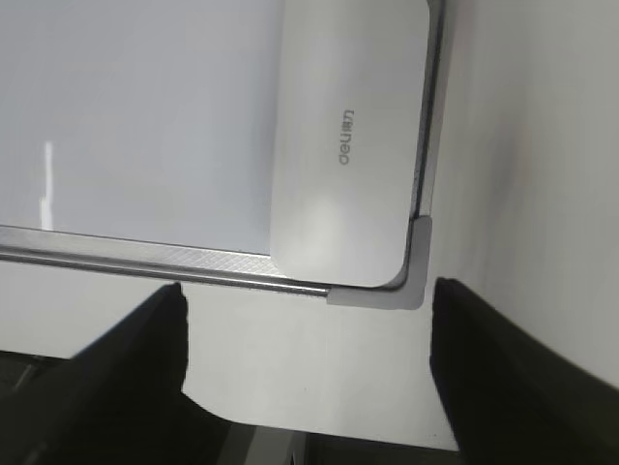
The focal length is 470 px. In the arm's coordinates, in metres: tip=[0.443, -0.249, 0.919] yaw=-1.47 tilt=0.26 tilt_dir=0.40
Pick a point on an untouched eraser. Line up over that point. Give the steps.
Untouched eraser: pixel (350, 136)
Going straight down, the gripper lands at: (319, 233)
Offset right in the picture ~ 0.013 m
Offset up in the picture ~ 0.043 m
Picture right, in the arm's axes = (cos(yaw), sin(yaw)) = (cos(-1.47), sin(-1.47)) = (0.101, -0.995)
Picture up, in the arm's axes = (-sin(yaw), cos(yaw)) = (0.995, 0.101)
Move = offset right * picture right + offset up * picture up = 0.013 * (0.101, -0.995) + 0.043 * (0.995, 0.101) = (0.044, -0.009) m
Target = tip + move = (0.443, -0.249) + (0.044, -0.009) = (0.487, -0.258) m
Distance to move = sqrt(0.044**2 + (-0.009)**2) = 0.045 m
Lined up already (within 0.02 m)? 0.045 >= 0.02, so no
